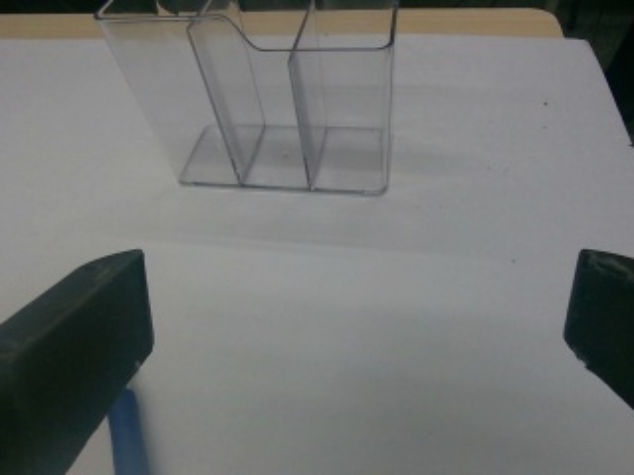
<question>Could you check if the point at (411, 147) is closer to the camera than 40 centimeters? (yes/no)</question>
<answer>yes</answer>
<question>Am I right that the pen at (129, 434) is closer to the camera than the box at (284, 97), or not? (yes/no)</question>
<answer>yes</answer>
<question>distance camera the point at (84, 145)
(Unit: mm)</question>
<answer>301 millimeters</answer>
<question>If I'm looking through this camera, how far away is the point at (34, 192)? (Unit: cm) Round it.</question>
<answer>27 centimeters</answer>
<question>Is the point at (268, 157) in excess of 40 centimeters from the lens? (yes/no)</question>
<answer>no</answer>
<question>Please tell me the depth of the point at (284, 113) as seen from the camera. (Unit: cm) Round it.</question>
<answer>22 centimeters</answer>
